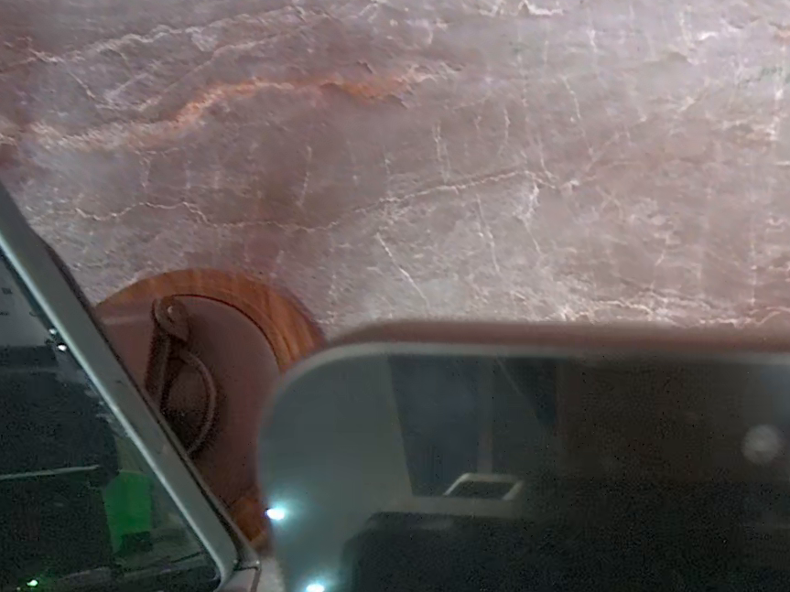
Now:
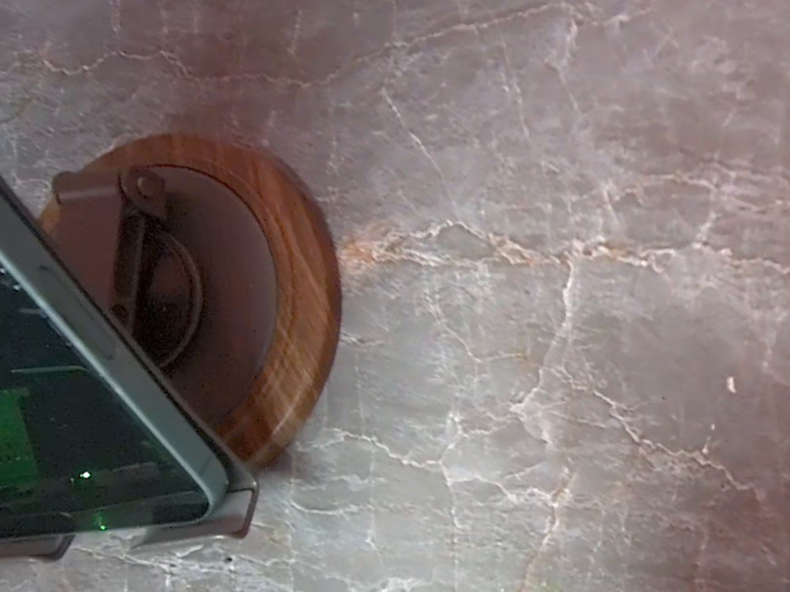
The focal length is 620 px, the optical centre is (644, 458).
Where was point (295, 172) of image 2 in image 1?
[299, 299]
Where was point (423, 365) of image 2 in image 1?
hidden
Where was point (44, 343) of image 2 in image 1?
[108, 441]
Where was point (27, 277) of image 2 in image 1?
[108, 389]
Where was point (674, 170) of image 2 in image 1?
[618, 297]
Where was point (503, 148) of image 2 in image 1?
[478, 281]
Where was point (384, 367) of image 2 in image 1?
hidden
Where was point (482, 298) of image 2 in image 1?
hidden
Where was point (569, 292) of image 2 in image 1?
hidden
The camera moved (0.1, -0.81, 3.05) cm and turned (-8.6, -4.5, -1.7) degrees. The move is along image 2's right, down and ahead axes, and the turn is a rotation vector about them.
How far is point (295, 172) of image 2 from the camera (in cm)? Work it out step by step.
In image 1: (299, 299)
Lens distortion: small, but non-square pixels can throw off triangulation
Depth by eye ≈ 17.2 cm
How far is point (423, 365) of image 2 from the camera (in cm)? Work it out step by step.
In image 1: hidden, so can't triangulate
Depth by eye ≈ 16.4 cm
